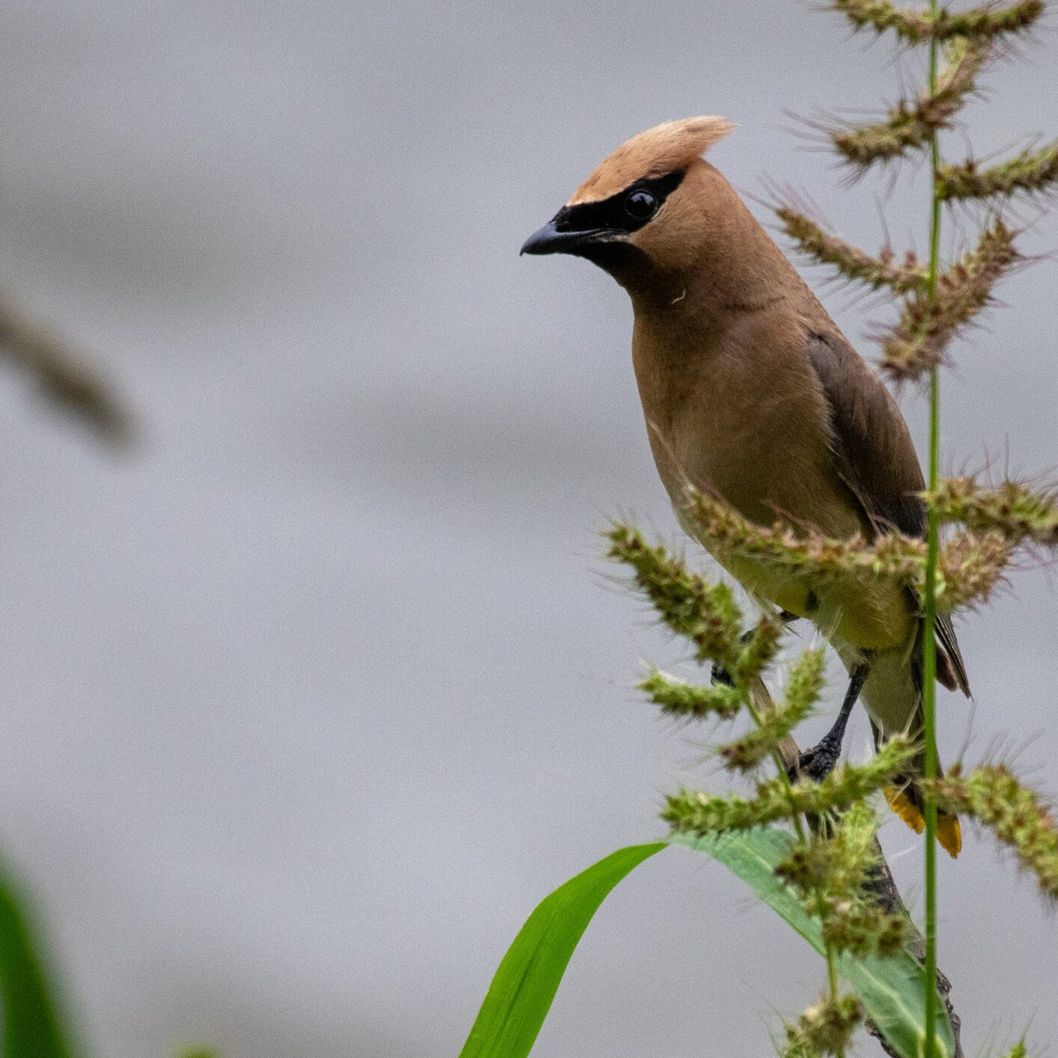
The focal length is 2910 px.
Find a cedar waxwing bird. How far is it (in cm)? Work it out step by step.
Location: (763, 410)
Opposite edges: (631, 140), (959, 841)
Size in pixels = √((959 − 631)² + (841 − 140)²) = 774 px
Actual size ≈ 14.7 cm
Depth = focal length × actual size / size in pixels = 2910 × 14.7 / 774 = 55.3 cm
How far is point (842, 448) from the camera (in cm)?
58.1
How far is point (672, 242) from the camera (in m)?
0.52
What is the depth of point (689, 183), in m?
0.52
